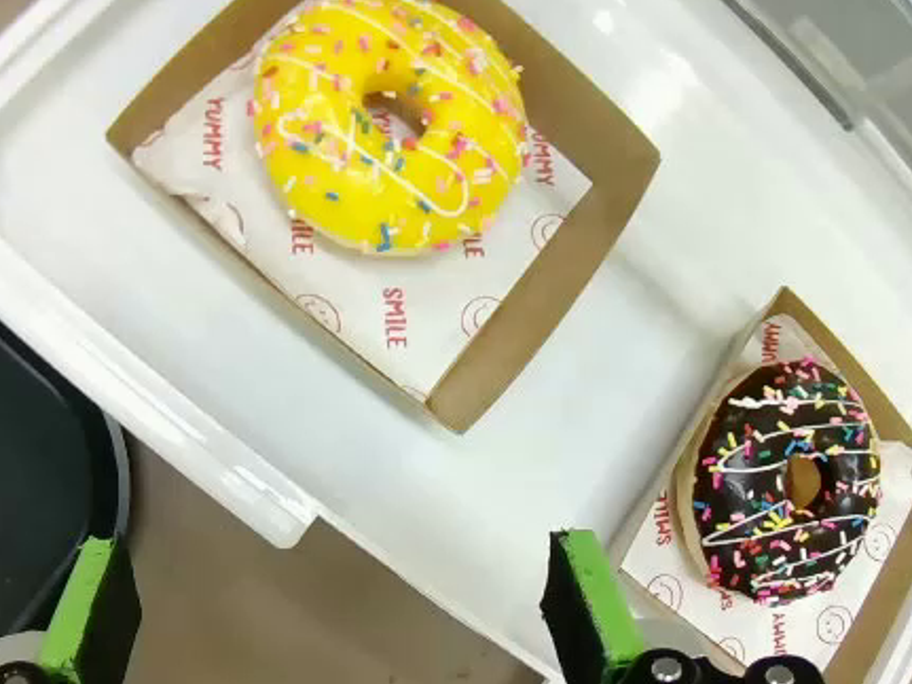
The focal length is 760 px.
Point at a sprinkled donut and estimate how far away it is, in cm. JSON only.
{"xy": [381, 193], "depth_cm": 22.8}
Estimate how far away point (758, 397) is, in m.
0.250
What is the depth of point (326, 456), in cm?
24.4
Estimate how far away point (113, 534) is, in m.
0.219
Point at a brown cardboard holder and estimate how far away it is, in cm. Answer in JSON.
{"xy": [589, 130], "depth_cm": 27.0}
